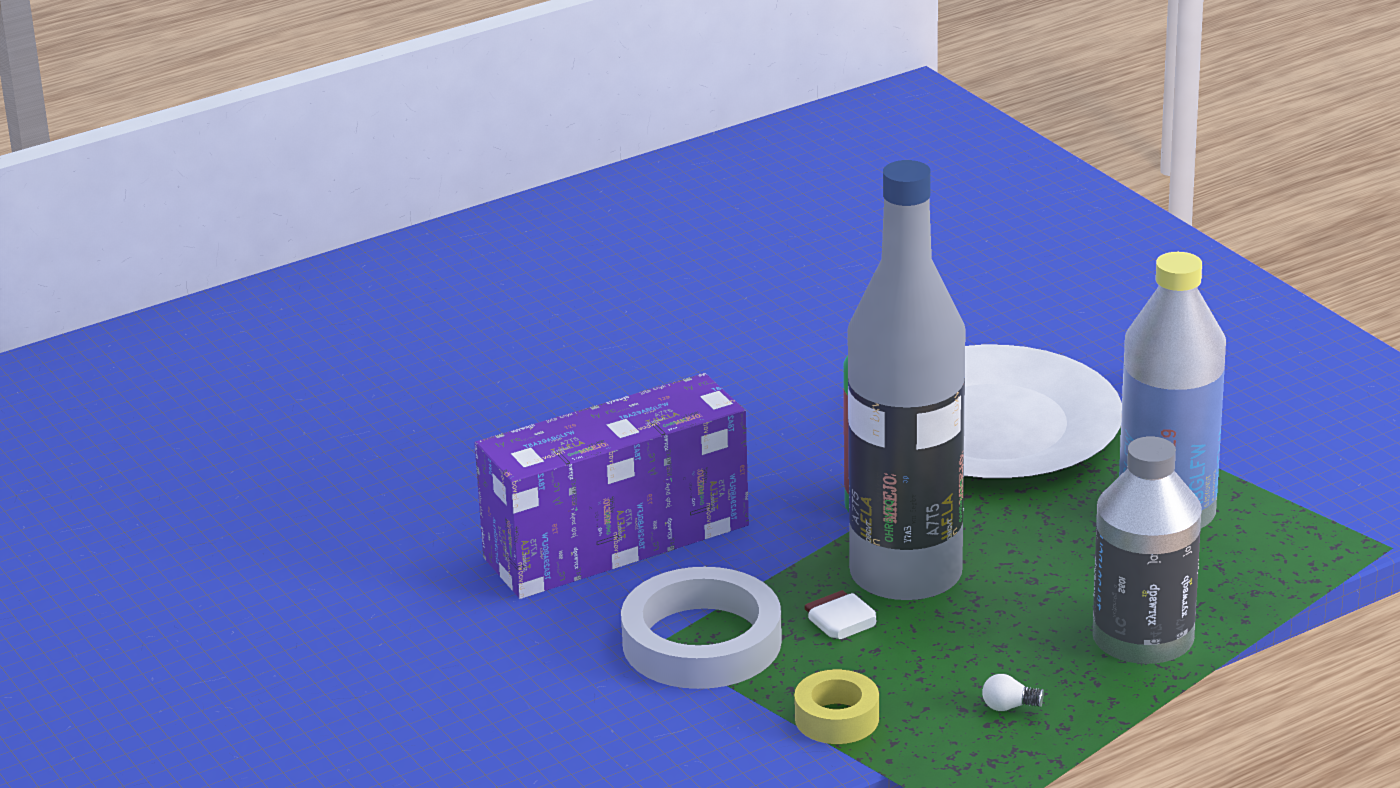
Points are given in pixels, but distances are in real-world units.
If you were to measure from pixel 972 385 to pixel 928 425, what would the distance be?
30.0 cm

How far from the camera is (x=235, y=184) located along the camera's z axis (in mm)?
2604

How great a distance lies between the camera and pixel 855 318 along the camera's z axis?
7.101 feet

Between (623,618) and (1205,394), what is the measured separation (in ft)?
1.369

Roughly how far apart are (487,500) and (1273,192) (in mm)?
2235

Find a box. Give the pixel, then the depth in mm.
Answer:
(612, 484), 2244 mm

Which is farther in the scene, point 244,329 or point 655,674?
point 244,329

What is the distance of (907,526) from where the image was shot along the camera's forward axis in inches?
86.84

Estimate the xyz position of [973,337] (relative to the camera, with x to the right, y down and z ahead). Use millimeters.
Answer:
(206, -43, 2531)

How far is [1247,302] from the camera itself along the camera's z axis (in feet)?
8.411

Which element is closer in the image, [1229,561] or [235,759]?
[235,759]

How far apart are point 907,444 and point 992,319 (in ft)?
1.313

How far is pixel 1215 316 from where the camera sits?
8.356 feet

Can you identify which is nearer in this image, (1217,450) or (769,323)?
(1217,450)

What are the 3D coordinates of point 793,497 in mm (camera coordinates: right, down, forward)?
(65, 72, 2348)

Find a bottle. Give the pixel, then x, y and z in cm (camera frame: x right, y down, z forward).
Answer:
[1177, 377], at (31.7, -1.1, 222.9)

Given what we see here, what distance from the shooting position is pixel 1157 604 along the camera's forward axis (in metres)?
2.142

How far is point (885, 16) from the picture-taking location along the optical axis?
288.8 centimetres

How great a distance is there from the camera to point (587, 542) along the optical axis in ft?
7.402
